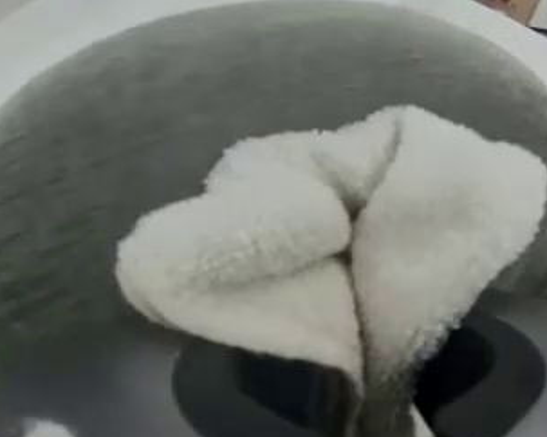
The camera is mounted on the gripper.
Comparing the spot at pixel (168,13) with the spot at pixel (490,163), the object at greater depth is the spot at pixel (168,13).
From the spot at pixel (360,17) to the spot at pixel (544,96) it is 8 centimetres.
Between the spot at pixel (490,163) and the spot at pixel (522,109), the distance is 3 centimetres.
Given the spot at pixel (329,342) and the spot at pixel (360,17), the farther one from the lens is the spot at pixel (329,342).
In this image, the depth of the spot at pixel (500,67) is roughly 6 centimetres.
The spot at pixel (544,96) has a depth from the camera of 6 centimetres.
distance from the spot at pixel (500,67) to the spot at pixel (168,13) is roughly 25 centimetres
